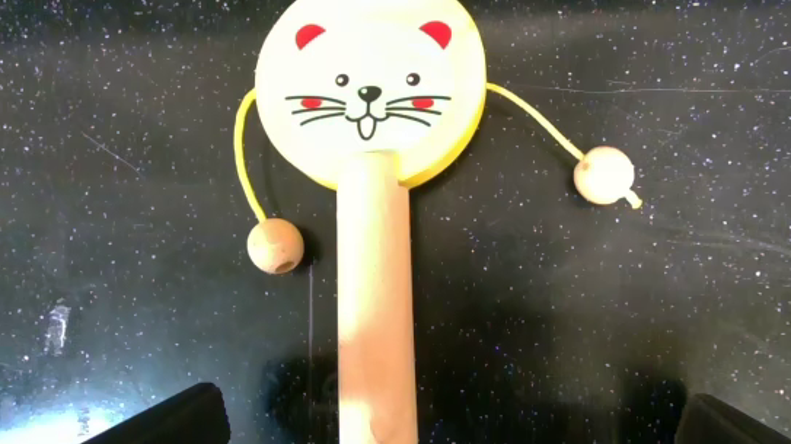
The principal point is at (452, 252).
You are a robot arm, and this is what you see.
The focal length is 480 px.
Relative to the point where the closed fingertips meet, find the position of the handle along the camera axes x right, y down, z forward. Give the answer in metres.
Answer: -0.014, -0.010, -0.013
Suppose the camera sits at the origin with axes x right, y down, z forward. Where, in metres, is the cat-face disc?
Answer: -0.015, -0.030, 0.087
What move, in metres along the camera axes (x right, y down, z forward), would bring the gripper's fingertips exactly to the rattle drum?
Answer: -0.014, -0.026, -0.013
